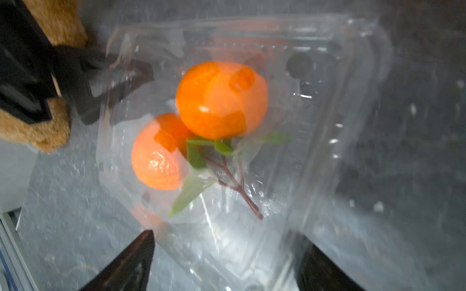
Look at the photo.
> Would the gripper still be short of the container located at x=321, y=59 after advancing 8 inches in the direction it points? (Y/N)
N.
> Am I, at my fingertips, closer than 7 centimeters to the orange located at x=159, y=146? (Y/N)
N.
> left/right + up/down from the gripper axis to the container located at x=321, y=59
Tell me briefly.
Move 3.1 inches right and 3.5 inches up.
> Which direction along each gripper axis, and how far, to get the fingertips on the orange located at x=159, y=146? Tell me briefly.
Shift 2.2 inches left, 1.1 inches up and 2.3 inches forward.
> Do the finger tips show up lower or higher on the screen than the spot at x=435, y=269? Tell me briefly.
The finger tips are higher in the photo.
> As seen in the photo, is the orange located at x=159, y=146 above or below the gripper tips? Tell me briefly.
The orange located at x=159, y=146 appears above the gripper tips in the photo.
